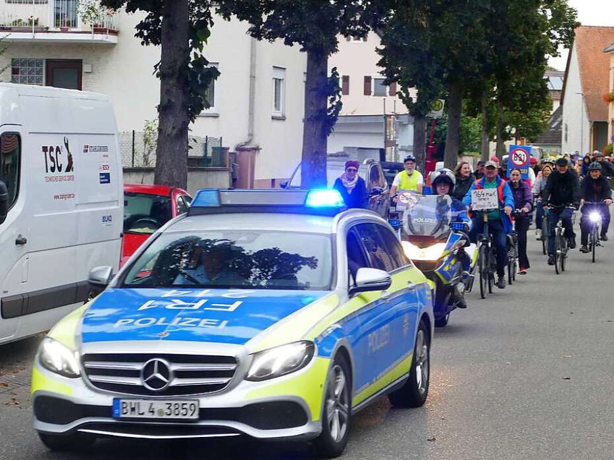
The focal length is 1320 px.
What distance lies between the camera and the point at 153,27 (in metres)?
21.9

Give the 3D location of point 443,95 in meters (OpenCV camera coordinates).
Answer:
(4.15, -4.07, 39.93)

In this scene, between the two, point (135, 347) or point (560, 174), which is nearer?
point (135, 347)

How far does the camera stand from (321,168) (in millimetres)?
25724

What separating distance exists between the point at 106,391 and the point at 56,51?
3210 cm

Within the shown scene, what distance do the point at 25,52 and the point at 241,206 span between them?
3053cm

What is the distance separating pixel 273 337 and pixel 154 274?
1.48 m

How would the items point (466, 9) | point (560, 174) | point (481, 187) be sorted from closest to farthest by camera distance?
point (481, 187) < point (560, 174) < point (466, 9)

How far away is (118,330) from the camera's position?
7.10 meters

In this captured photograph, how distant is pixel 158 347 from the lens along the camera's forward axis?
687 cm

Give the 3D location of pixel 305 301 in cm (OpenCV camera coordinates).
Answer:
(-1, 41, 757)

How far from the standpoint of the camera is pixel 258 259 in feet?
26.7

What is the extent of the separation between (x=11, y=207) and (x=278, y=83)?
31.1 m

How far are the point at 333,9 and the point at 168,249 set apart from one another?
15576mm

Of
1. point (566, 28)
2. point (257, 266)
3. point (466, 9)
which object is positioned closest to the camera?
point (257, 266)

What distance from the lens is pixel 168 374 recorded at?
6.85m

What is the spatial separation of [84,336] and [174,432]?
0.73 meters

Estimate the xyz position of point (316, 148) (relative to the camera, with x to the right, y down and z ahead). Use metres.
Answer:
(0.18, -1.58, 25.51)

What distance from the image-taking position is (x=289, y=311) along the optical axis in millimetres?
7334

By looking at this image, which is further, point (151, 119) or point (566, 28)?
point (566, 28)

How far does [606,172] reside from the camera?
32.4m

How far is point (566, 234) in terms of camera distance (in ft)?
73.6

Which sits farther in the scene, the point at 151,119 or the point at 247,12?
the point at 151,119
